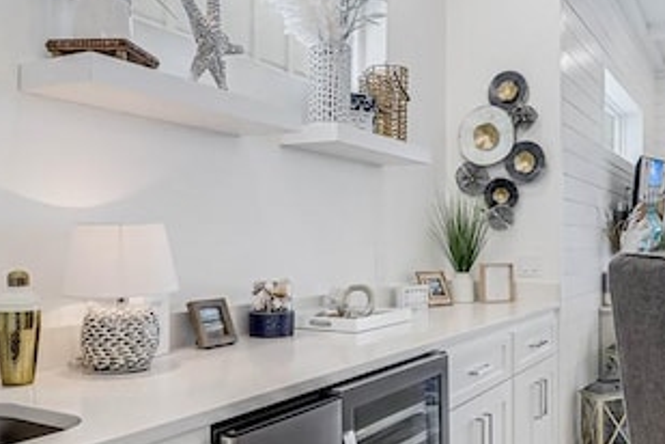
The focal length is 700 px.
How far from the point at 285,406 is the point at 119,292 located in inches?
19.1

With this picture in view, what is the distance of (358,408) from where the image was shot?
1.69m

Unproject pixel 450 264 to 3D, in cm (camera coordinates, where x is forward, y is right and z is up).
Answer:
(365, 64, -23)

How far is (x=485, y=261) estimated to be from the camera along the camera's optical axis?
3685 millimetres

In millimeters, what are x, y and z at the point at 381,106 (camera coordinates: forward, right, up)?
(2914, 215, 475)

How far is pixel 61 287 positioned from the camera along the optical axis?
1.81 meters

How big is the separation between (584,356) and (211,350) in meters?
2.63

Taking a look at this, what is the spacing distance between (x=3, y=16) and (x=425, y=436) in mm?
1566

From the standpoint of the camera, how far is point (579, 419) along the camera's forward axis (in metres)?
3.67

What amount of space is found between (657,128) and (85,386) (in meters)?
6.40

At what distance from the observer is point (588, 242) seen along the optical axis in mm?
4172

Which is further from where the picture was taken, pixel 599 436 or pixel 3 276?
pixel 599 436

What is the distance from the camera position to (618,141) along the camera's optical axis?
5.84 meters

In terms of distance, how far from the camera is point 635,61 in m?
5.79

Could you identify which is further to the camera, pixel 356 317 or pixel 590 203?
pixel 590 203

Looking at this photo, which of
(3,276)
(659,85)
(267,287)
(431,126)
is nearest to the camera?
(3,276)

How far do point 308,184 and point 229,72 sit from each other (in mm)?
581

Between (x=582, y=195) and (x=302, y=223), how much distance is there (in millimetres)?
2070

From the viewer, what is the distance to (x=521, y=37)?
3.63 metres

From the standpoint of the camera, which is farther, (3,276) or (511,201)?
(511,201)

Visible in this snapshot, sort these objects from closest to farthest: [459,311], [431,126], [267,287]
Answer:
1. [267,287]
2. [459,311]
3. [431,126]

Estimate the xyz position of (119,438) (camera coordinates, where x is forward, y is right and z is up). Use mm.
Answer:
(1102, -329, -339)

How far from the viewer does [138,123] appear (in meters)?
2.04
